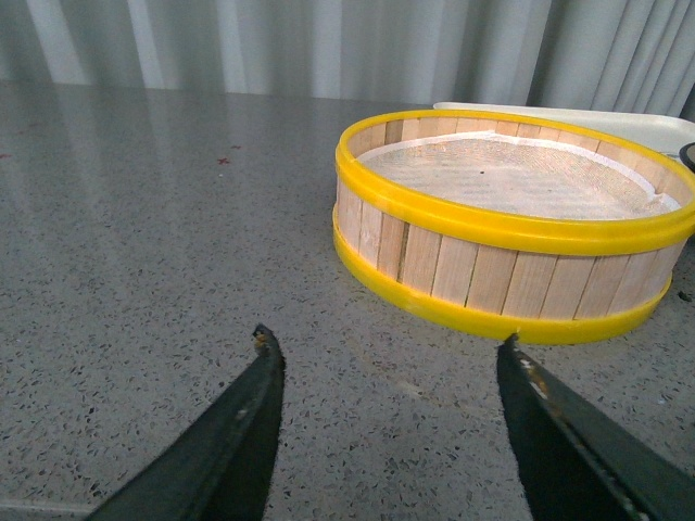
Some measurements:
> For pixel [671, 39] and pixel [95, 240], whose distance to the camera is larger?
Of pixel [671, 39] and pixel [95, 240], the more remote from the camera is pixel [671, 39].
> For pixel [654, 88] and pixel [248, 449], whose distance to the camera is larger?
Of pixel [654, 88] and pixel [248, 449], the more remote from the camera is pixel [654, 88].
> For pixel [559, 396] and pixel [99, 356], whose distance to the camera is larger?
Of pixel [559, 396] and pixel [99, 356], the more remote from the camera is pixel [99, 356].
